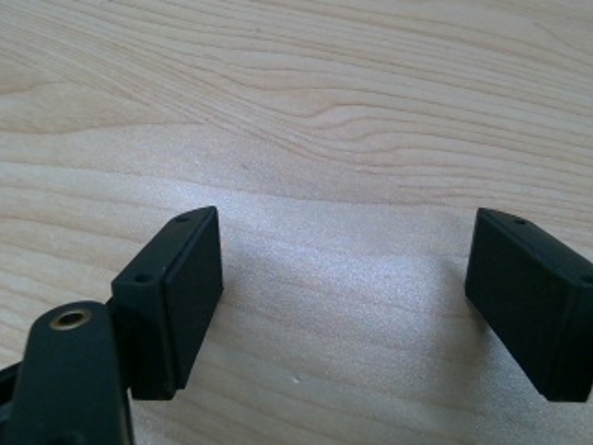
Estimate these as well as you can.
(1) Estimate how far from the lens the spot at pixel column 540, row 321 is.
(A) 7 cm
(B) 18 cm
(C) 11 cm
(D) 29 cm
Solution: (A) 7 cm
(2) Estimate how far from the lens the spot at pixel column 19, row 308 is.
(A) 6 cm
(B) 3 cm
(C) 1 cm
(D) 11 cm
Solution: (D) 11 cm
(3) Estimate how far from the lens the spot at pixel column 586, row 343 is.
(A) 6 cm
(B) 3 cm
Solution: (A) 6 cm
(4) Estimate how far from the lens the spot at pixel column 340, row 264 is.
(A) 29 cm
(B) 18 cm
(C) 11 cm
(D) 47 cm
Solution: (C) 11 cm
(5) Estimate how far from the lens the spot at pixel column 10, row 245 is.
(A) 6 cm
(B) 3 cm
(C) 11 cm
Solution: (C) 11 cm
